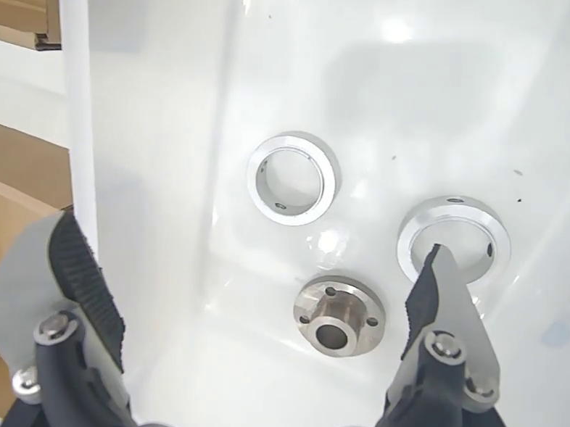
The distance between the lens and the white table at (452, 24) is fourteen centimetres.
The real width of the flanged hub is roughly six centimetres.
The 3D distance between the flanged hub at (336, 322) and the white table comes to fifteen centimetres.
